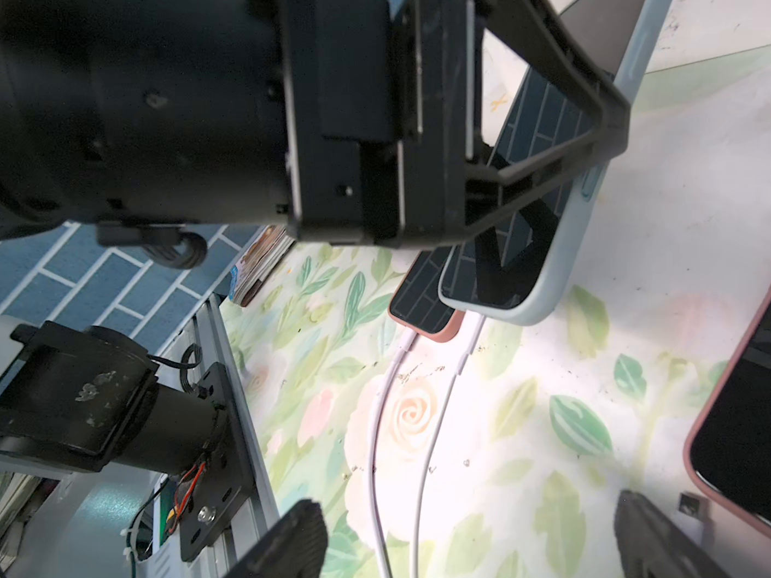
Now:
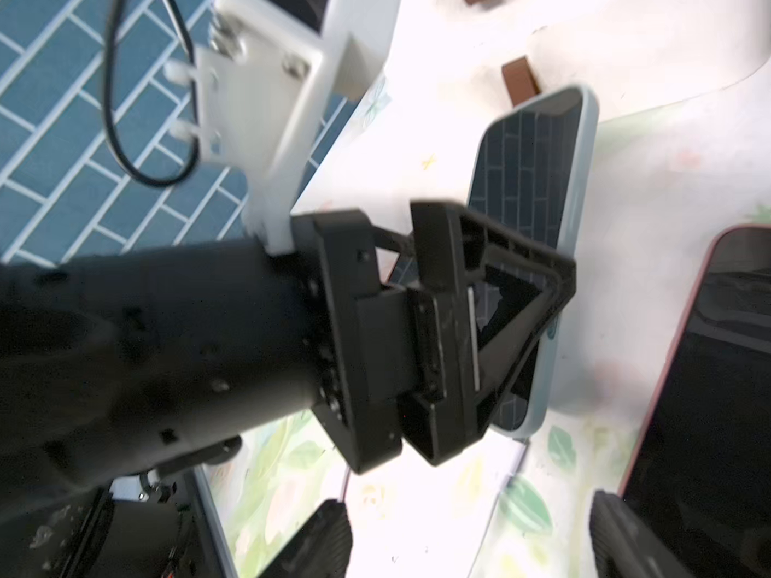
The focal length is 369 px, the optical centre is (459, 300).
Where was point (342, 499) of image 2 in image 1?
[380, 411]
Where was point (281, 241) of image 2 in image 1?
moved
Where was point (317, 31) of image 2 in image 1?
out of view
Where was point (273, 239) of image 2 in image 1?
moved
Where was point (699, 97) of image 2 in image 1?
out of view
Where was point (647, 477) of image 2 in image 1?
[734, 405]
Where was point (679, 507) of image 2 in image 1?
out of view
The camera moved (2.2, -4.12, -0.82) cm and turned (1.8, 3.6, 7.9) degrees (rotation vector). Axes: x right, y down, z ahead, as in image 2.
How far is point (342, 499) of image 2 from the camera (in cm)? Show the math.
In image 1: (380, 411)
Lens distortion: small, but non-square pixels can throw off triangulation
Estimated depth ≈ 25.5 cm
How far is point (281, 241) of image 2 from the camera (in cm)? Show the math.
In image 1: it moved, so can't triangulate
Estimated depth ≈ 9.5 cm
